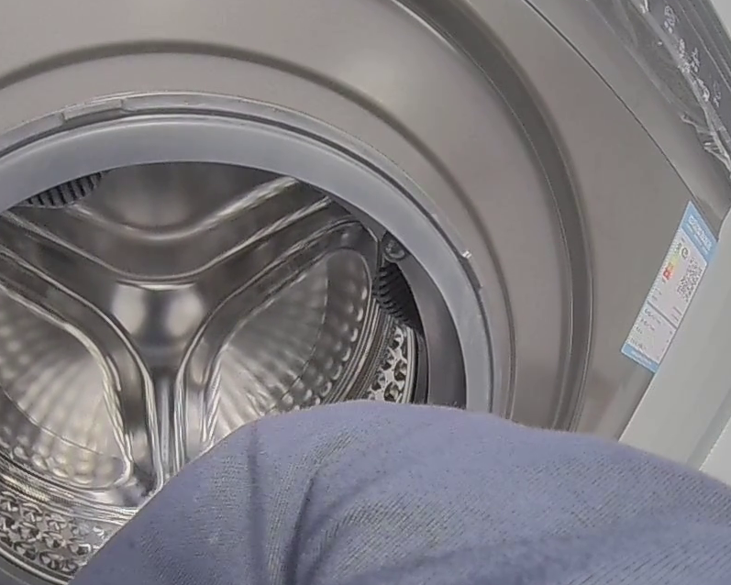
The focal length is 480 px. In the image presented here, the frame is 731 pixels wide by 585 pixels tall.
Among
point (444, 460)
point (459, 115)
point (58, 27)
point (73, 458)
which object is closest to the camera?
point (444, 460)

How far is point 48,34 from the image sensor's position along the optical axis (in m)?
0.13

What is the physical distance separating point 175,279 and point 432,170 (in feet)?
0.99

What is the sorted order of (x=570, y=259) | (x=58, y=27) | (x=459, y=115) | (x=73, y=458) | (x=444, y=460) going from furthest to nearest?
(x=73, y=458) → (x=570, y=259) → (x=459, y=115) → (x=58, y=27) → (x=444, y=460)

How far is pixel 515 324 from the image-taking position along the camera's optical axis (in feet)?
0.82

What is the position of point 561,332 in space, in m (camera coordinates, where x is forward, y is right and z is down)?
(0.262, 0.112, 0.020)

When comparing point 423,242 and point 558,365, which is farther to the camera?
point 558,365

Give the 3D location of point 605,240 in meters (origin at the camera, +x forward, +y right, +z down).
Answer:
(0.249, 0.130, -0.032)

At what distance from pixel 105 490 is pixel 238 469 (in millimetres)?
482

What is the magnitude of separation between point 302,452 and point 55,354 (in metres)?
0.43

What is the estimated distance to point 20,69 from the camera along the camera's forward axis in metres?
0.13

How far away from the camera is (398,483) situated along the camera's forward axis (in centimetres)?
6.5

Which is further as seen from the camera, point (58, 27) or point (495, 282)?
point (495, 282)

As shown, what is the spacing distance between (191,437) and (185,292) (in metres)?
0.16

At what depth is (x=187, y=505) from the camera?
0.255 ft

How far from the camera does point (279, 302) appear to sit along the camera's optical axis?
0.50 m

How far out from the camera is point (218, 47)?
156mm

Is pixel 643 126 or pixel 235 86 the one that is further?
pixel 643 126

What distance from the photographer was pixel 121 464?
1.494 feet

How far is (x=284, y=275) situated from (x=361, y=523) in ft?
1.45

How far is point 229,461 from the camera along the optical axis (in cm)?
8.4

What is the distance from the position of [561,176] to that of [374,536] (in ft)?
0.69

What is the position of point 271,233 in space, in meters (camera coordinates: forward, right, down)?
(0.471, -0.091, -0.060)
